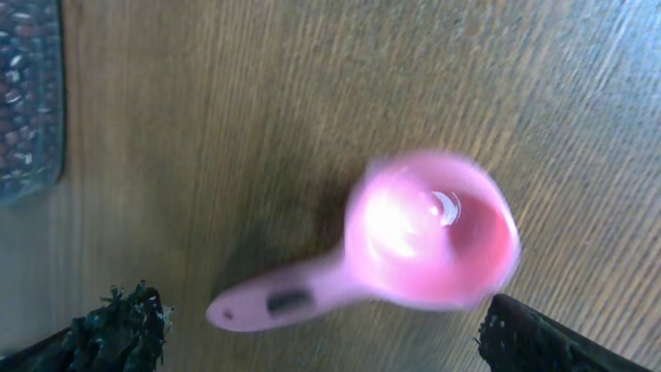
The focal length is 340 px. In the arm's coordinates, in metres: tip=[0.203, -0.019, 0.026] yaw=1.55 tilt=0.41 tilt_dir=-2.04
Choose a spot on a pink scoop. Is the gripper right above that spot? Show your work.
Pink scoop: pixel (426, 256)
Spot straight below the gripper: (360, 257)
Offset right in the picture ~ 0.024 m
Offset up in the picture ~ 0.005 m
Picture right, in the arm's axes = (cos(yaw), sin(yaw)) = (cos(1.55), sin(1.55)) = (0.021, 1.000)
Picture up, in the arm's axes = (-sin(yaw), cos(yaw)) = (-1.000, 0.021)
Move = offset right * picture right + offset up * picture up = 0.024 * (0.021, 1.000) + 0.005 * (-1.000, 0.021) = (-0.004, 0.024) m
Goal = tip + move = (0.203, -0.019) + (-0.004, 0.024) = (0.199, 0.005) m
Distance to move = sqrt((-0.004)**2 + 0.024**2) = 0.024 m
Lined up (within 0.02 m)? 0.024 >= 0.02, so no
